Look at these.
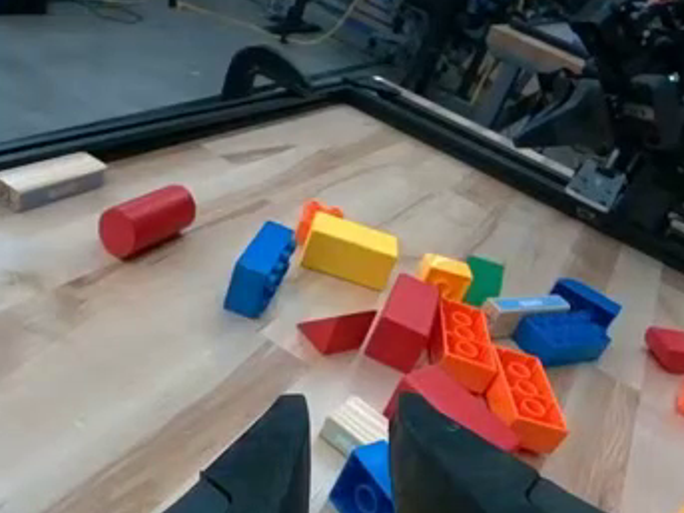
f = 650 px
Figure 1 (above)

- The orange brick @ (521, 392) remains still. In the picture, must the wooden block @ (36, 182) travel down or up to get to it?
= down
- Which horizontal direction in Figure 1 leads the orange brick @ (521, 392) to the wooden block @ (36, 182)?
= left
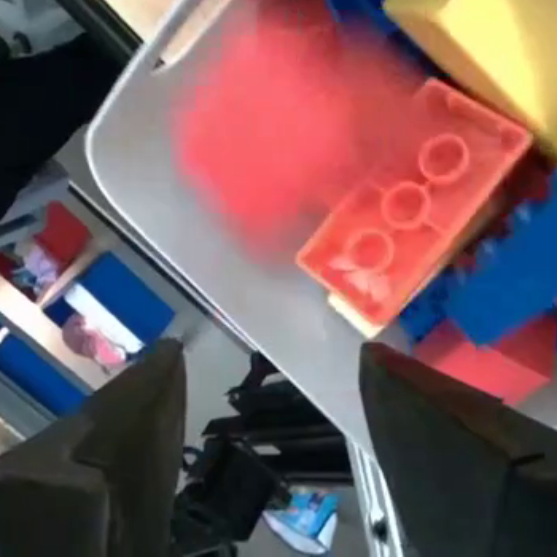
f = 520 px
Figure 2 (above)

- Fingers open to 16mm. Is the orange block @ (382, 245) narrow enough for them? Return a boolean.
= False
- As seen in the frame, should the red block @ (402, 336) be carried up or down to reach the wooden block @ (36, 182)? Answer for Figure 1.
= up
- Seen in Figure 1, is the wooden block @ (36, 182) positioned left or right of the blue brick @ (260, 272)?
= left
